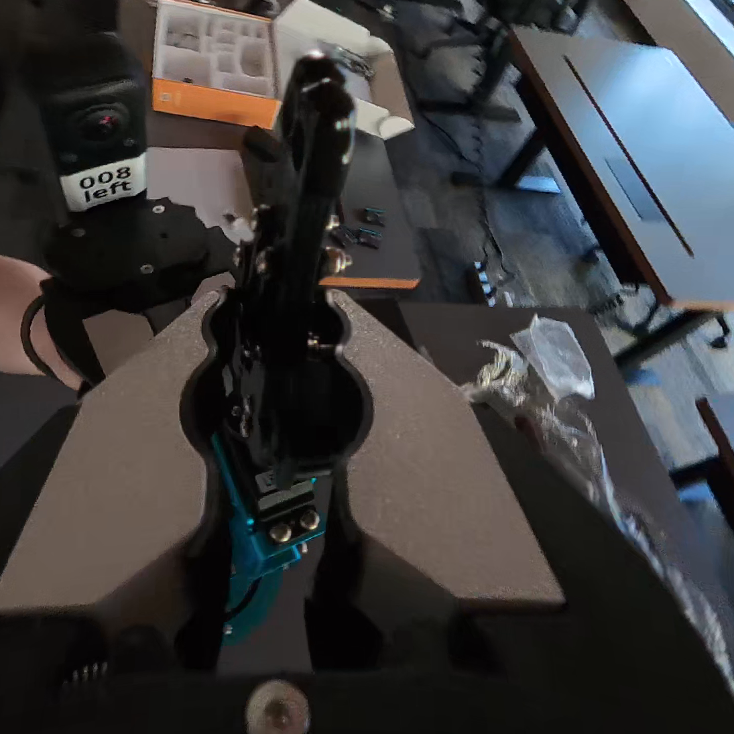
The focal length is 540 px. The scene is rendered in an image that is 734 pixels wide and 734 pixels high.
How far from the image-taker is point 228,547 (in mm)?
199

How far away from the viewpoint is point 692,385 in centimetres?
241.6

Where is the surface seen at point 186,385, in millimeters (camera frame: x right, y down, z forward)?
(-34, 3, 94)

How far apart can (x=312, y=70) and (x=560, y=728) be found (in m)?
0.09

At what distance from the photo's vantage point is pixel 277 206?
3.94 inches

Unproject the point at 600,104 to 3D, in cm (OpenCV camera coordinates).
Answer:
(75.6, -88.7, 191.4)

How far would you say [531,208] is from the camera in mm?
2643

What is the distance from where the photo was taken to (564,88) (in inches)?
74.65

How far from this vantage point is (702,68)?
358.8cm

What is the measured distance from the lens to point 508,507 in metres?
0.08

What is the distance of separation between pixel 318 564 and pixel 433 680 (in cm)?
47.1

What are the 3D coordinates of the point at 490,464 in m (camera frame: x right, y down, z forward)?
(0.017, 0.014, 0.087)

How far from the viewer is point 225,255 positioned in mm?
251

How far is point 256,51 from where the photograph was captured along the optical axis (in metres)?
1.29
